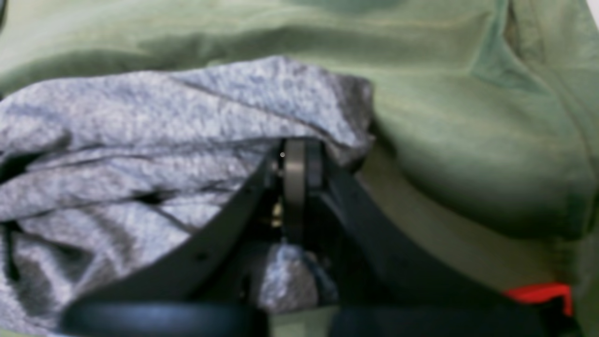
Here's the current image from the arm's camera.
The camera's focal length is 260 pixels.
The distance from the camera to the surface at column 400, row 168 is 12.6cm.
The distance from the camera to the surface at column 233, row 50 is 13.5cm.
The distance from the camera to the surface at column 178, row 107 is 11.7cm.
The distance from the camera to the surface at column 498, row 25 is 12.5cm.
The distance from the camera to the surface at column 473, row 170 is 11.5cm.
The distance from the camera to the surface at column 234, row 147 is 12.2cm.
